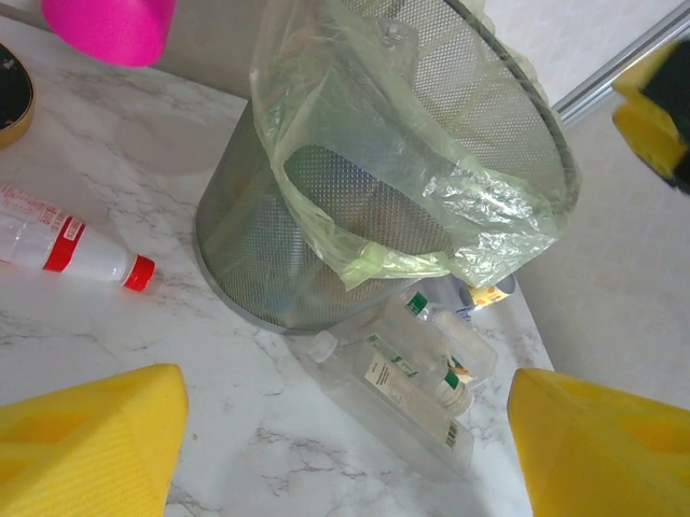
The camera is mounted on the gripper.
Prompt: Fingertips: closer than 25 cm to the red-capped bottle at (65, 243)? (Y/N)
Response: N.

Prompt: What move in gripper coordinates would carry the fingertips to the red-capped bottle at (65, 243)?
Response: Left 21.9 cm, down 7.7 cm, forward 21.2 cm.

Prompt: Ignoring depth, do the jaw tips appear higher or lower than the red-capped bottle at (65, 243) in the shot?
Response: Lower.

